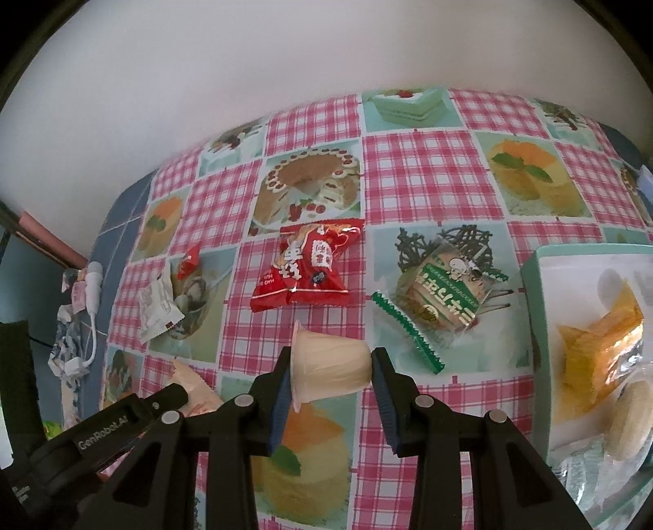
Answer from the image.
farther object (the surface at (345, 237) | the surface at (440, 120)) = The surface at (440, 120).
depth offset the surface at (149, 183) relative to the surface at (193, 394) = 25 centimetres.
closest to lens, the surface at (254, 223) or the surface at (498, 252) = The surface at (498, 252).
3D dist the surface at (328, 160) to the surface at (149, 183) = 44 centimetres.
